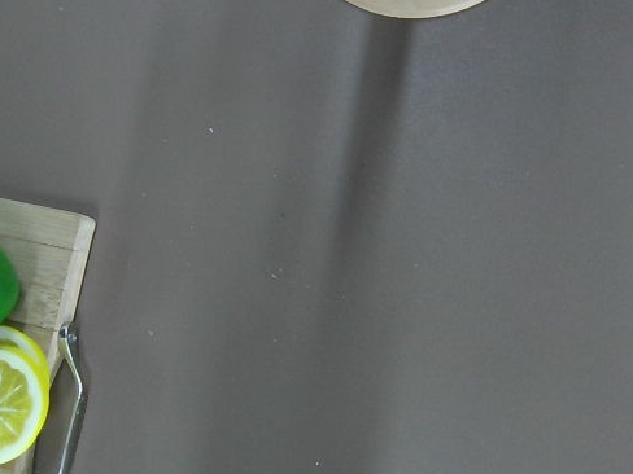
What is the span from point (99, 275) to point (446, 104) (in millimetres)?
211

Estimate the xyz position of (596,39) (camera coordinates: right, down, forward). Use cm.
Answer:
(14.8, -10.4, 31.8)

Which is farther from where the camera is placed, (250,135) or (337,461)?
(250,135)

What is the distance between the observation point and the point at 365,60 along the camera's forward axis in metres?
0.331

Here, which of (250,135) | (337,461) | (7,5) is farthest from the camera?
(7,5)

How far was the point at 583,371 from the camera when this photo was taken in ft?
0.980

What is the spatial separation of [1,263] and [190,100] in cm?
13.1

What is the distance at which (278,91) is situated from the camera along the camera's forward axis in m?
0.334

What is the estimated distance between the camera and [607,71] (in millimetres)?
315

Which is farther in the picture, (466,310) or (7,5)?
(7,5)

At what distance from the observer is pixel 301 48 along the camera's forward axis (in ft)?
1.100

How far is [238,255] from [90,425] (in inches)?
4.79

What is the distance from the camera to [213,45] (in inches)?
13.42

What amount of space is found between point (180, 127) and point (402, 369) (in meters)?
0.180

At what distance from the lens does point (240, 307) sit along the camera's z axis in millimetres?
321

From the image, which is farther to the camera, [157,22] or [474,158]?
[157,22]

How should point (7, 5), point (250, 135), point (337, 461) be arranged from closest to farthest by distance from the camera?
point (337, 461) < point (250, 135) < point (7, 5)

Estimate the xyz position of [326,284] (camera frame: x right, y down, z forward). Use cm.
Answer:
(0.5, 2.5, 31.7)

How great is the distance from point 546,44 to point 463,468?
225 millimetres

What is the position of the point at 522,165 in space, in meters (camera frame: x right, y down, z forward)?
(0.107, -0.038, 0.314)

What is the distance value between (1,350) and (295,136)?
18.7 cm

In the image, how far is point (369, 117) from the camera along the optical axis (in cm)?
32.6

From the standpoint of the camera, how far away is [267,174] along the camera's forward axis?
328mm
